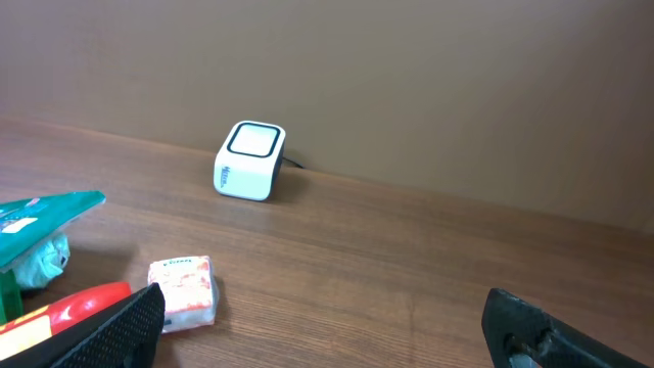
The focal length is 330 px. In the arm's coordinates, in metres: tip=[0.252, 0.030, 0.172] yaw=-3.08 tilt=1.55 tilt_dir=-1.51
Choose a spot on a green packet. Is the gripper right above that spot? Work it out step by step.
Green packet: at (35, 218)
Spot straight below the gripper: below the image
Offset right in the image ≈ -0.239 m
Offset up in the image ≈ 0.174 m
Image right, in the arm's axes = (cos(yaw), sin(yaw)) = (cos(-3.08), sin(-3.08)) = (-0.998, -0.062)
Image up, in the arm's axes = (-sin(yaw), cos(yaw)) = (0.062, -0.998)
Move = offset right * image right + offset up * image up = -0.239 * (-0.998, -0.062) + 0.174 * (0.062, -0.998) = (0.249, -0.159) m
New position = tip + move = (0.252, 0.030) + (0.249, -0.159) = (0.501, -0.129) m
Length of the move = sqrt(0.249^2 + (-0.159)^2) = 0.295 m
Lined up (within 0.02 m)? 0.295 >= 0.02, so no
